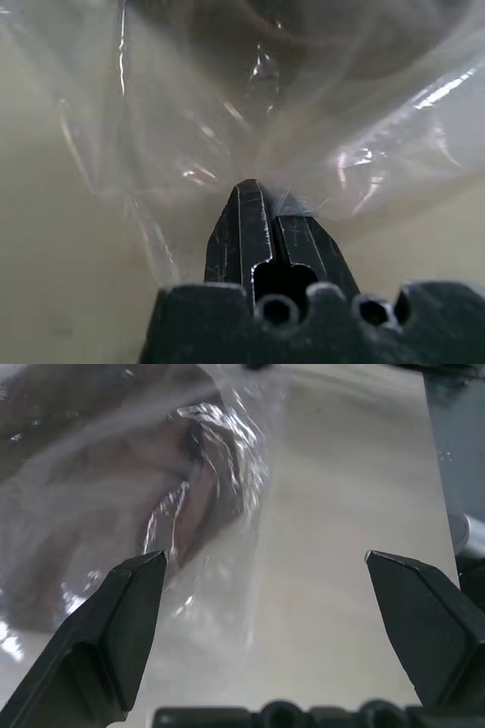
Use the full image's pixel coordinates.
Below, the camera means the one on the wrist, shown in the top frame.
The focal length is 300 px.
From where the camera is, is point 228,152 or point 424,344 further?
point 228,152

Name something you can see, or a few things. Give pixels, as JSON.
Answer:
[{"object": "clear plastic bag", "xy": [190, 128]}]

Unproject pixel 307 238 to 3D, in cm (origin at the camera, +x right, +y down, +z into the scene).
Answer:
(1.5, 1.3, 6.8)

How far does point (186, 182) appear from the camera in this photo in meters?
0.108

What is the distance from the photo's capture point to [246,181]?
97 millimetres

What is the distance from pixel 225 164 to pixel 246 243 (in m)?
0.051

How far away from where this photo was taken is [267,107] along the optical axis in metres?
0.116

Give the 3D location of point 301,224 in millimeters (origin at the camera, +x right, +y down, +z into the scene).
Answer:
(15, 10, 72)

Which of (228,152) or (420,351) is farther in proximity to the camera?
(228,152)

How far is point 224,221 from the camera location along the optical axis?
74mm

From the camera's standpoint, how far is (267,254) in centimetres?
6.2

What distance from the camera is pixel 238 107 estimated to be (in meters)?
0.115

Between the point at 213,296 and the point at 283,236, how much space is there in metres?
0.024

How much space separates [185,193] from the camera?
106 mm

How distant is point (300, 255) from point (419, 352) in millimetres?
26

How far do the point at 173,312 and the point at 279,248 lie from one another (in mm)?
28
